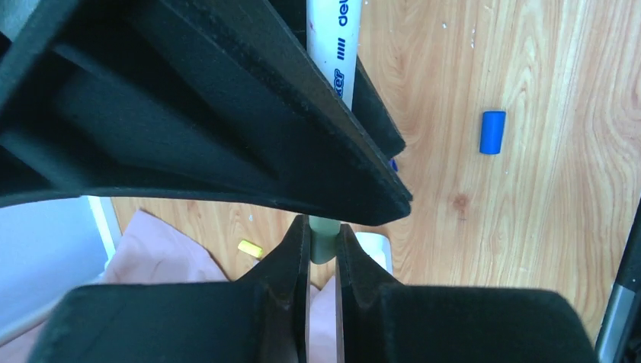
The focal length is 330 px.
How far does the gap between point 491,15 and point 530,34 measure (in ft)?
0.095

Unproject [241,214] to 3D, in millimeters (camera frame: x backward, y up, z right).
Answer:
(-419, -42, -99)

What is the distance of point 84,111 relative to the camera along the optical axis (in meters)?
0.073

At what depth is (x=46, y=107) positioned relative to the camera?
7.0 cm

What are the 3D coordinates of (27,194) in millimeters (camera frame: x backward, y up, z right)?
(-83, -3, -74)

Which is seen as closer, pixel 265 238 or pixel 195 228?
pixel 265 238

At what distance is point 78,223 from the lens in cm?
57.5

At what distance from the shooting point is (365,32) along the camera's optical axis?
0.276 meters

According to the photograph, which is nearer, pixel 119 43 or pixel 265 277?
pixel 119 43

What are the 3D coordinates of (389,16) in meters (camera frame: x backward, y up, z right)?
(-0.264, 0.133, 0.055)

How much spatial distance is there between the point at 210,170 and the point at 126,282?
587mm

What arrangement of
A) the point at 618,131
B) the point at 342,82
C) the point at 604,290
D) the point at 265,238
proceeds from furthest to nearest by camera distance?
the point at 265,238 > the point at 604,290 > the point at 618,131 > the point at 342,82

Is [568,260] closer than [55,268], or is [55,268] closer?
[568,260]

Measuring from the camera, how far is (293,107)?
0.223ft

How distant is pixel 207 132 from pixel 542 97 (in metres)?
0.247

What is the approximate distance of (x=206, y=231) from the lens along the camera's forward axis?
0.465 metres

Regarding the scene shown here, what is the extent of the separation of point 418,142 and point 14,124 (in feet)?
0.857

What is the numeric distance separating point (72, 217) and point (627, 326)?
2.422 ft

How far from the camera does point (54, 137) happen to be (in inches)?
2.97

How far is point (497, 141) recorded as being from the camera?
0.794 feet

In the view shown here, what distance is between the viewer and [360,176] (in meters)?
0.080

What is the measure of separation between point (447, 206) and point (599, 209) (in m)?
0.106

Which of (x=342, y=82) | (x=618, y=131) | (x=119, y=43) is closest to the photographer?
(x=119, y=43)
